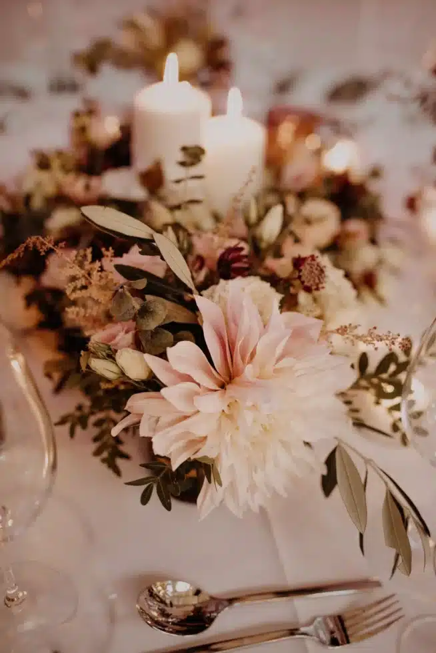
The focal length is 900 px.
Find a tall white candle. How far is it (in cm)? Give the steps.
Location: (168, 122)
Edges: (143, 171), (176, 55)
Apparent span = sqrt((176 - 143)**2 + (171 - 55)**2) = 121 px
Actual span ~ 12.3 cm
Distance = focal length * actual span / apparent span = 900 * 12.3 / 121 = 91.5 cm
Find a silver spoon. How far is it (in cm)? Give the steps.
Location: (206, 608)
Edges: (138, 610), (380, 584)
Apparent span = sqrt((380 - 138)**2 + (610 - 584)**2) = 243 px
Actual span ~ 17.9 cm
Distance = focal length * actual span / apparent span = 900 * 17.9 / 243 = 66.3 cm
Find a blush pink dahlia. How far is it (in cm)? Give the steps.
Location: (245, 401)
Edges: (175, 467), (321, 325)
Apparent span = sqrt((321 - 175)**2 + (467 - 325)**2) = 204 px
Actual span ~ 13.6 cm
Distance = focal length * actual span / apparent span = 900 * 13.6 / 204 = 60.0 cm
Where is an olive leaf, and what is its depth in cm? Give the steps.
Location: (351, 488)
Edges: (339, 444), (363, 532)
Apparent span = sqrt((363 - 339)**2 + (532 - 444)**2) = 91 px
Actual span ~ 6.4 cm
Distance = focal length * actual span / apparent span = 900 * 6.4 / 91 = 63.3 cm
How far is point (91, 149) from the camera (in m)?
1.006
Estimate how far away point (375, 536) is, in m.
0.723
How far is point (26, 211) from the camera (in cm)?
93.6
